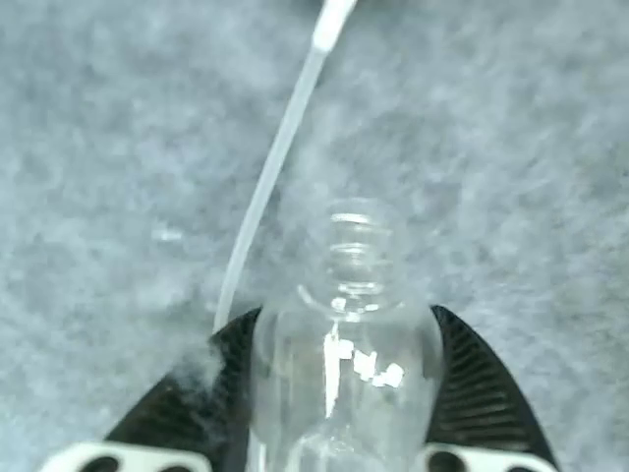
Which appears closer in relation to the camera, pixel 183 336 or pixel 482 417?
pixel 482 417

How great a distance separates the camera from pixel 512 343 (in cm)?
12.8

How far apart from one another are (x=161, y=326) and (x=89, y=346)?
2.4 cm

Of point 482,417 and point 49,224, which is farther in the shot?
point 49,224

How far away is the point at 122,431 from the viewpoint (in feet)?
0.26

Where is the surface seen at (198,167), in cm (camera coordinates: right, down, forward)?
(-3.1, -1.7, 10.7)

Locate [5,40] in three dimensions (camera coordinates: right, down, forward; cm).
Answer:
(-6.9, -4.2, 9.5)

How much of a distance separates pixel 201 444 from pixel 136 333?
2.39 inches

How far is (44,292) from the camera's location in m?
0.12

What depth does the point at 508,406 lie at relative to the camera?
0.09m

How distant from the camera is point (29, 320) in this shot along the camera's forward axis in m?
0.13

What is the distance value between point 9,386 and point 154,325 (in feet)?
0.18

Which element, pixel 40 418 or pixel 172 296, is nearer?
pixel 172 296

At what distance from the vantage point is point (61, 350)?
0.440 ft

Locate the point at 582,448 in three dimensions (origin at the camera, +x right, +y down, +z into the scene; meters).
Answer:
(0.082, 0.068, 0.142)

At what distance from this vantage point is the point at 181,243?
0.12 meters

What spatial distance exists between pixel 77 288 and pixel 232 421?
6.8 centimetres

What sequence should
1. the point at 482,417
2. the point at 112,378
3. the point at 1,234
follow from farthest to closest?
1. the point at 112,378
2. the point at 1,234
3. the point at 482,417

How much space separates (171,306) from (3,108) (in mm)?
63

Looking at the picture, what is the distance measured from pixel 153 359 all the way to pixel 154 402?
51mm

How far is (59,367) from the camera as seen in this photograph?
137 millimetres

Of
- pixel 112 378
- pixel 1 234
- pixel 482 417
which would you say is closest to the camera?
pixel 482 417

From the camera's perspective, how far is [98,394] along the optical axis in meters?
0.14
